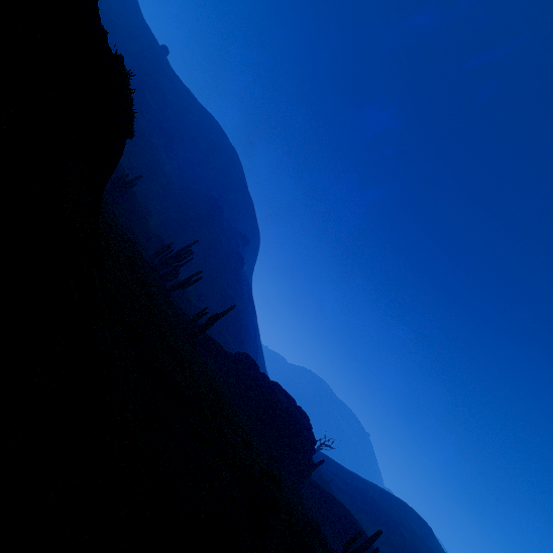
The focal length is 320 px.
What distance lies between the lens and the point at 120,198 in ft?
131

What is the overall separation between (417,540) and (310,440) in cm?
5802

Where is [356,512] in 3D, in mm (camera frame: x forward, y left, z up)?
(63100, -15406, -45847)

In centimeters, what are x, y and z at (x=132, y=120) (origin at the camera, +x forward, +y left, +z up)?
(556, 253, 273)

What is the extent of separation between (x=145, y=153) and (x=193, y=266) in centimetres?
2557

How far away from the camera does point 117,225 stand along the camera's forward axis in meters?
23.8

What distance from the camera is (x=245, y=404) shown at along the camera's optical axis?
28503 millimetres

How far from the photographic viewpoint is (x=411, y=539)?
2557 inches

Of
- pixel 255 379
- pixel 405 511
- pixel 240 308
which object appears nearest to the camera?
pixel 255 379

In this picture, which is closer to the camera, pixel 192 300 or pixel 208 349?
pixel 208 349

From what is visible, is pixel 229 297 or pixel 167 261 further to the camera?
pixel 229 297

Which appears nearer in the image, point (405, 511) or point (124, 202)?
point (124, 202)

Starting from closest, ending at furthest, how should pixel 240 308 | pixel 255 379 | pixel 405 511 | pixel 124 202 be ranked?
pixel 255 379, pixel 124 202, pixel 240 308, pixel 405 511

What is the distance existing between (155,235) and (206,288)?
18085mm

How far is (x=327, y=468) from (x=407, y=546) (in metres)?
19.5

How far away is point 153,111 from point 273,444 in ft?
264

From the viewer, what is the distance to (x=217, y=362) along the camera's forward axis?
100.0 feet

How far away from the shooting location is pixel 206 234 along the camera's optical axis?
7241 centimetres

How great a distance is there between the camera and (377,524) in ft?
208

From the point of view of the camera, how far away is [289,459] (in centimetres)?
2884

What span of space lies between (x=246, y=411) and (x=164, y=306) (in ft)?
40.4

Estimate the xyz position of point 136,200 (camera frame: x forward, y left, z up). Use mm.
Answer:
(46113, 20460, 11060)

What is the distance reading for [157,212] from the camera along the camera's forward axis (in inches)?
2451
